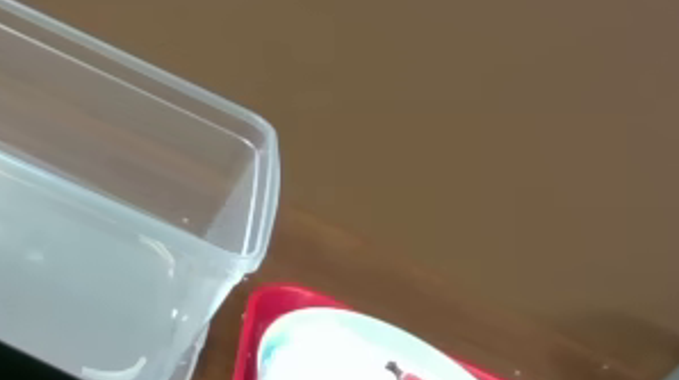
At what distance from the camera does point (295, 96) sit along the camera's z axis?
0.600 metres

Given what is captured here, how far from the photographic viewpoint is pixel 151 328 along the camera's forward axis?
1.019 ft

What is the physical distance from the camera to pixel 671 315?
2.275ft

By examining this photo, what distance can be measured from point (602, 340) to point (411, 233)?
20.1 cm

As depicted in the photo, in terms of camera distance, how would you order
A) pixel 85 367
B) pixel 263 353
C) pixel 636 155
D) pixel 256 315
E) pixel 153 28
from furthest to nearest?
pixel 636 155 → pixel 153 28 → pixel 256 315 → pixel 263 353 → pixel 85 367

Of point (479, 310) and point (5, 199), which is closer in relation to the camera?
point (5, 199)

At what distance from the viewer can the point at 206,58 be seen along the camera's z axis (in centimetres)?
58.3

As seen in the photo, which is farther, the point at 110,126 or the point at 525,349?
the point at 525,349

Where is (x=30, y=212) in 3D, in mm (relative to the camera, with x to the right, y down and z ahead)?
(-122, 9, 277)

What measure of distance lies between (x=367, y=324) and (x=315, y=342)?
57 millimetres

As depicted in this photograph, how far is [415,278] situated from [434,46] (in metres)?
0.186

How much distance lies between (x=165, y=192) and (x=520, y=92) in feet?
0.969

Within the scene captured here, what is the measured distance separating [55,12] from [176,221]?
22.2 cm

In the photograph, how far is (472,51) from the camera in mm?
595

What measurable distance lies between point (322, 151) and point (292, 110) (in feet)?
0.140

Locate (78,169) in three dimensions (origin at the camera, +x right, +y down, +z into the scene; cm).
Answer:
(-16.8, -1.4, 45.8)

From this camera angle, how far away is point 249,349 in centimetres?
41.2

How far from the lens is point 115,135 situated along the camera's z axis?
0.449 metres

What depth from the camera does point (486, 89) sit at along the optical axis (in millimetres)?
606

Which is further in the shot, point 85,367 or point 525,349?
point 525,349

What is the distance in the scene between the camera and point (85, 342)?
0.313 m

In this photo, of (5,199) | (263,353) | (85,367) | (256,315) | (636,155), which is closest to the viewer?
(5,199)

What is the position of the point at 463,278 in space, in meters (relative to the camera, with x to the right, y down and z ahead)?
(0.104, 0.078, 0.672)
